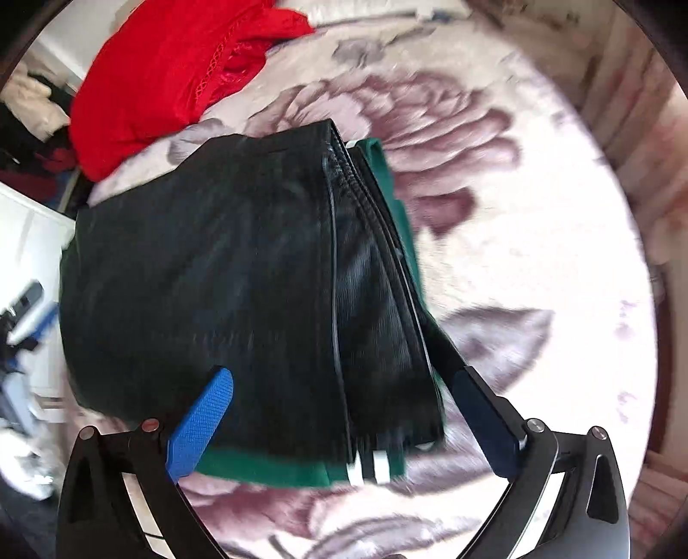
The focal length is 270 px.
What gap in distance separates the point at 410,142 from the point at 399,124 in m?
0.038

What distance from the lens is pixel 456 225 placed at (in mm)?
236

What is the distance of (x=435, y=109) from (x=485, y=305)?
0.885 feet

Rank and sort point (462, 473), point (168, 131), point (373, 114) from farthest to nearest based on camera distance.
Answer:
point (168, 131)
point (373, 114)
point (462, 473)

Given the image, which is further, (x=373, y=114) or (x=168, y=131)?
(x=168, y=131)

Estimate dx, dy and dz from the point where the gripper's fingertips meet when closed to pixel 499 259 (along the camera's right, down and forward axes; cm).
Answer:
(15.3, -6.8, 8.7)

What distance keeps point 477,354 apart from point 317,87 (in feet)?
1.526

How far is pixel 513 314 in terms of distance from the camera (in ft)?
0.660

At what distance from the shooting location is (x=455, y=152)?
10.02 inches

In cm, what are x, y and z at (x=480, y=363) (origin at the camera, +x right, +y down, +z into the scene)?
(12.6, 6.3, 20.1)

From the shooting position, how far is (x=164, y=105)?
0.403m

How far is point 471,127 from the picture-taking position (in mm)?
256

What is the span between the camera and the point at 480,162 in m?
0.243

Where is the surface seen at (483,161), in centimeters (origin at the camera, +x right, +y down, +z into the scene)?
(16.8, -15.1, 24.2)

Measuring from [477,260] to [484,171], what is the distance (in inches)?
4.42

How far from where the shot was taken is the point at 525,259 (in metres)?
0.208

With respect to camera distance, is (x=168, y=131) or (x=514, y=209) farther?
(x=168, y=131)

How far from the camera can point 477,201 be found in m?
0.235

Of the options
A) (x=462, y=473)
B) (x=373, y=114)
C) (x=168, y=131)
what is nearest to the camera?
(x=462, y=473)

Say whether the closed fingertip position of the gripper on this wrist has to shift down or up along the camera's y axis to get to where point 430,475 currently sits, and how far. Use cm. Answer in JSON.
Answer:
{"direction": "down", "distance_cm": 13.1}

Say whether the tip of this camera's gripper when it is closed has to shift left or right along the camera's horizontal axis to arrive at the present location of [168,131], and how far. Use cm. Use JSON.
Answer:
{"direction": "left", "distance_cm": 40.4}

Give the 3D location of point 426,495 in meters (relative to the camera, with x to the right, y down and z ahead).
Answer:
(0.081, 0.189, 0.178)

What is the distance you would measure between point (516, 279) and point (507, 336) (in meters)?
0.055

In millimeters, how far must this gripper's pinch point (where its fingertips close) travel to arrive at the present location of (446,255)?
162

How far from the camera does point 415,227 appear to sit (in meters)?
0.248

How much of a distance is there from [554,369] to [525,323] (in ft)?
0.186

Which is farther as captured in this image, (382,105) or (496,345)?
(382,105)
